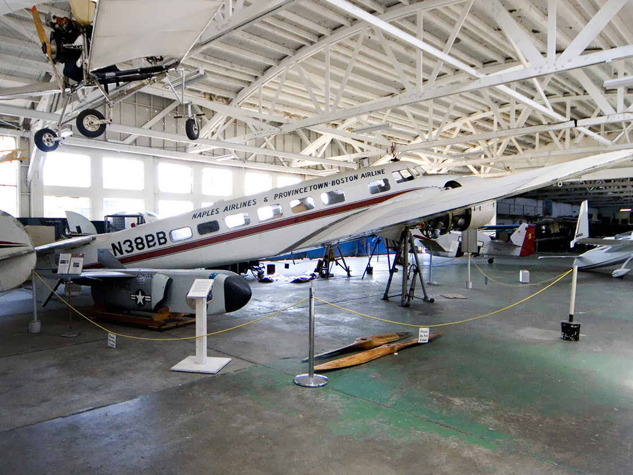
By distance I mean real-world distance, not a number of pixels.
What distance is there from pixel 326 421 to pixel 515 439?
200 centimetres

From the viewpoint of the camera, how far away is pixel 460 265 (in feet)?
85.2

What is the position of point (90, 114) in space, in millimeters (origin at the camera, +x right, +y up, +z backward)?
(-6435, 3498, -10617)

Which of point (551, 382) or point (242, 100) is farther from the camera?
point (242, 100)

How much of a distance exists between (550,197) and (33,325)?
181 ft

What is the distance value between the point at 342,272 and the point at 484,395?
15.0m

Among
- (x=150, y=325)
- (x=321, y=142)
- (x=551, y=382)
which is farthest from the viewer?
(x=321, y=142)

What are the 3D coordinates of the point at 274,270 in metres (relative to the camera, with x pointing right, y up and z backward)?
(-2.16, -1.69, -19.48)

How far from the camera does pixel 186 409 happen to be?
4.71m

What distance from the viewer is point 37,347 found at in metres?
7.16

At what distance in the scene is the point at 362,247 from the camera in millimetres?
31468

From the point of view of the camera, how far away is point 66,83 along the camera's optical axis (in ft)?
26.4

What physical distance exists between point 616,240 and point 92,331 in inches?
880

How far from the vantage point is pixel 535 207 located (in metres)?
48.4

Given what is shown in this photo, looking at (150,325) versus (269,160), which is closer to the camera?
(150,325)

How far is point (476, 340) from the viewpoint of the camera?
27.0 feet

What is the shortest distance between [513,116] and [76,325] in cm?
2154

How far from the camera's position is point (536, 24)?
14.0 meters

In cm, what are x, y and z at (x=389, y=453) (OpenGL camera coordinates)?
(70, -213, -389)

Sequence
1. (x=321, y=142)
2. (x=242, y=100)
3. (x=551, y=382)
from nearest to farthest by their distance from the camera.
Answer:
(x=551, y=382) → (x=242, y=100) → (x=321, y=142)

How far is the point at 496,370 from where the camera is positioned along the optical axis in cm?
650

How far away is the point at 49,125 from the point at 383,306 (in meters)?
17.3

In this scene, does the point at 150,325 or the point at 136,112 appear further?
the point at 136,112
